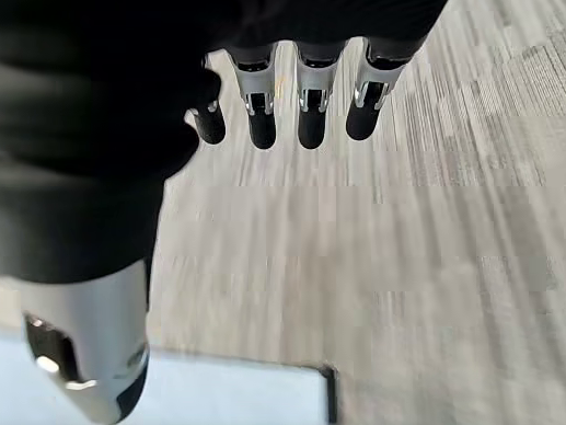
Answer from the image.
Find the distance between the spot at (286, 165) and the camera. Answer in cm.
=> It's 129.1 cm away.
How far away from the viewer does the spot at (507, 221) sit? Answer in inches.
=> 26.3 in from the camera.
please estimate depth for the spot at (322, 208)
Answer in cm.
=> It's roughly 106.7 cm from the lens.
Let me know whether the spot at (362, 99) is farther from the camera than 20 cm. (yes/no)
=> No
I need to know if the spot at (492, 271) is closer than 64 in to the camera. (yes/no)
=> Yes
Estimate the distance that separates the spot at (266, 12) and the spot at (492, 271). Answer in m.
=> About 0.726 m.
